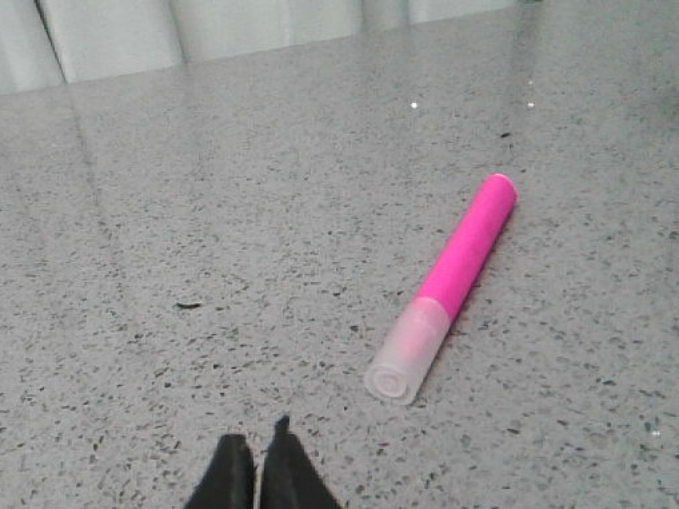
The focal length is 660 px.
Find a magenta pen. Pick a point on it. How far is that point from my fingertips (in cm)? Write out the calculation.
Where the fingertips would meet: at (255, 481), depth ≈ 11.6 cm
Magenta pen: at (398, 370), depth ≈ 20.3 cm
Forward = object depth - fingertip depth = 20.3 - 11.6 = 8.7 cm
Right of the fingertips ≈ 4.4 cm
Down from the fingertips ≈ -0.9 cm
Straight-line distance = √(forward² + right² + down²) = √(8.7² + 4.4² + (-0.9)²) = 9.8 cm
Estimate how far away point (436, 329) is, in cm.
21.2
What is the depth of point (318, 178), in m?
0.34
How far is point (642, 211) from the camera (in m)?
0.26
